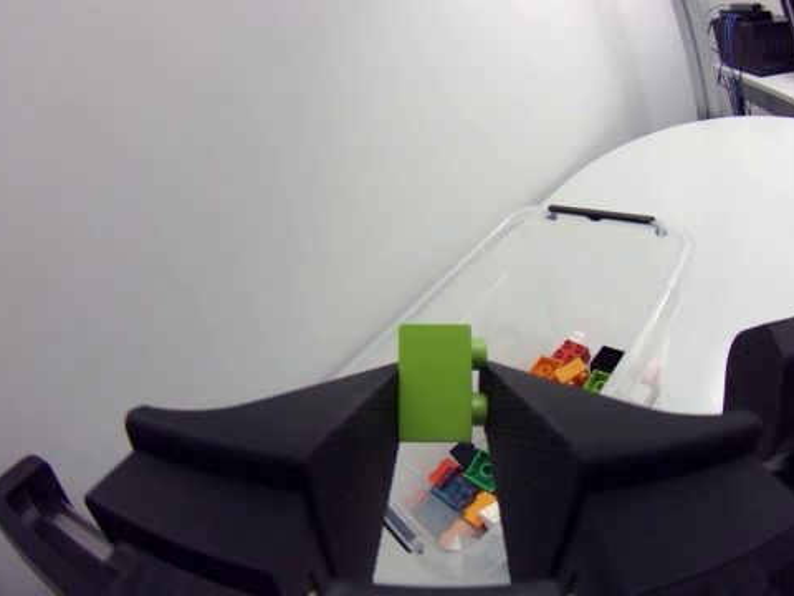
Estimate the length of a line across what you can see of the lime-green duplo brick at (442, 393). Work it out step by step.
Physical size ≈ 3.1 cm
Endpoints: (442, 323), (442, 441)
Size in pixels = 441 − 323 = 118 px
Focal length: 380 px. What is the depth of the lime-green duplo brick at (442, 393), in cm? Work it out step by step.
Distance = focal length × physical size / size in pixels = 380 × 3.1 / 118 = 10.0 cm
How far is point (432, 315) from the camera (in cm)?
31.0
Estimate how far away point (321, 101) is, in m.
0.464
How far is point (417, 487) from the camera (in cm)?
30.6
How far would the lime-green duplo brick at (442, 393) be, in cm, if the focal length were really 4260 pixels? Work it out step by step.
Distance = focal length × physical size / size in pixels = 4260 × 3.1 / 118 = 111.9 cm
